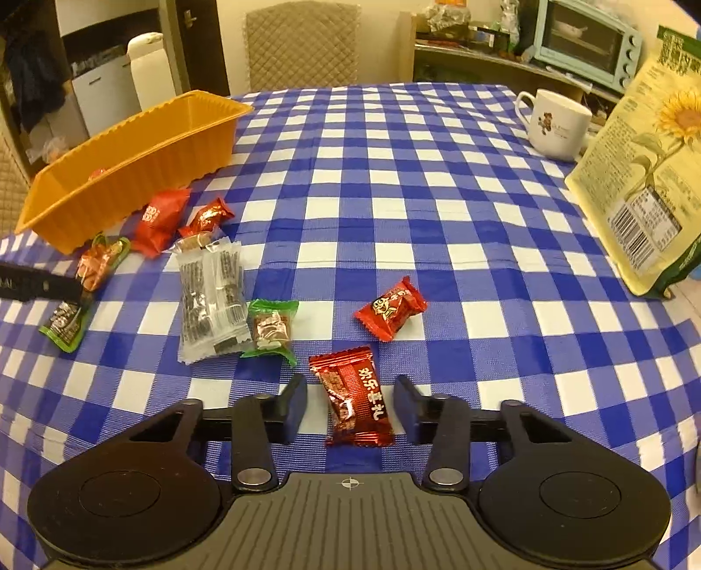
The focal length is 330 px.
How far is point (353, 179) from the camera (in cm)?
29.5
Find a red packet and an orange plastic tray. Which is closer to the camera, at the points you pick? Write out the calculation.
Red packet: at (346, 375), depth: about 16.0 cm
Orange plastic tray: at (169, 145), depth: about 24.8 cm
Compare the depths: 16.0 < 24.8
Closer: red packet
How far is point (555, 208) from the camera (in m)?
0.275
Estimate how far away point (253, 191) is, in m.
0.287
